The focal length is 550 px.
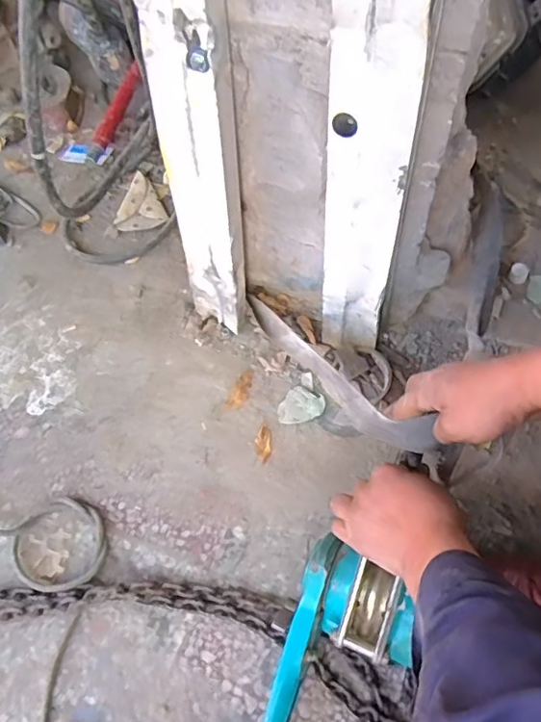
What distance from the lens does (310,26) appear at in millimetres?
483

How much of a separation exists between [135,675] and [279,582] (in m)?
0.19

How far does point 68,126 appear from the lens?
108.7 centimetres

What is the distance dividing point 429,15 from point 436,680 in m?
0.44

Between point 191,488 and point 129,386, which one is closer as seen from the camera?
point 191,488

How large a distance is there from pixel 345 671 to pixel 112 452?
39.3cm

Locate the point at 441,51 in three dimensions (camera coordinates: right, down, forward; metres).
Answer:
(0.141, -0.255, 0.456)

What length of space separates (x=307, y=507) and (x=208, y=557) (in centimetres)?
13.6

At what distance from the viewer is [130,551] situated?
68.3 centimetres

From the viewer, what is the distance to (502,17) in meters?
0.97

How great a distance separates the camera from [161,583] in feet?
2.16

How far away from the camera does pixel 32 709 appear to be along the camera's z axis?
60.7 cm

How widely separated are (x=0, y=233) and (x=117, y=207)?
0.666ft

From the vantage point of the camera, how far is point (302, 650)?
1.805ft

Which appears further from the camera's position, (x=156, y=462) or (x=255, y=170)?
(x=156, y=462)

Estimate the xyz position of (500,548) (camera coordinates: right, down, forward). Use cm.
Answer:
(27.1, 22.1, 65.6)

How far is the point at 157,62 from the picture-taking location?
1.739 feet

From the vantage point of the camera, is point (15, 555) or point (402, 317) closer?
point (15, 555)

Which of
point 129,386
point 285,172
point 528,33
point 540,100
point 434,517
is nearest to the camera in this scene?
point 434,517

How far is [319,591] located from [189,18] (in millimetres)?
543

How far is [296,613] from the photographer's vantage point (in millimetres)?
552

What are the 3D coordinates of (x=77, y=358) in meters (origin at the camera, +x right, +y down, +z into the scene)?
(-0.288, -0.004, 0.829)

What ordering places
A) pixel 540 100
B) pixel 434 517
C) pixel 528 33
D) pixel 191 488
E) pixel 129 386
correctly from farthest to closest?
pixel 540 100
pixel 528 33
pixel 129 386
pixel 191 488
pixel 434 517
